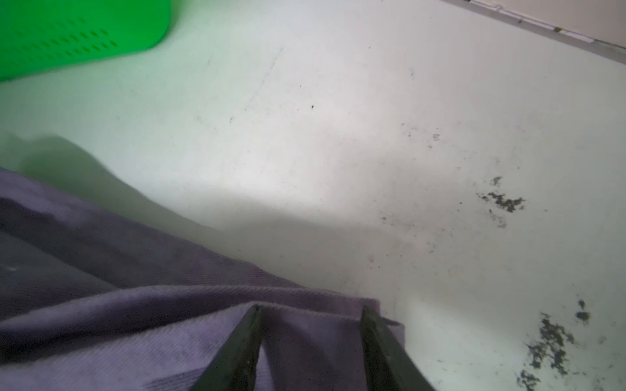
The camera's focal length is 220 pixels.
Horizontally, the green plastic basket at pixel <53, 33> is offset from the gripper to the left.
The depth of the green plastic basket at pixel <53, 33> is 15.3 cm.
